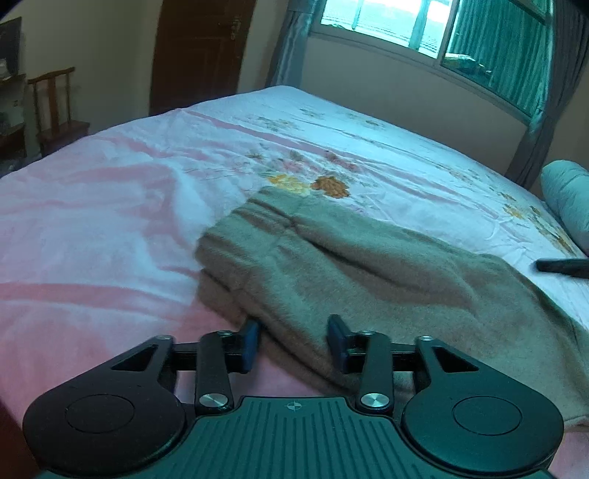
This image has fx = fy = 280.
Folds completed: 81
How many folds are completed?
81 folds
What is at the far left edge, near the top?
A wooden chair
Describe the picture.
A black two-fingered gripper is over a bed with a pale floral sheet and a bunched grey-green cloth, in a room with a curtained window, a chair and a dark door.
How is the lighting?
Soft daylight comes in through the window, leaving the far corner of the room dimmer.
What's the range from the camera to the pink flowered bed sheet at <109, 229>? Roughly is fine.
I'd estimate 210 mm.
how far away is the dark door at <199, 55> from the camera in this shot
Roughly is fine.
Depth: 1476 mm.
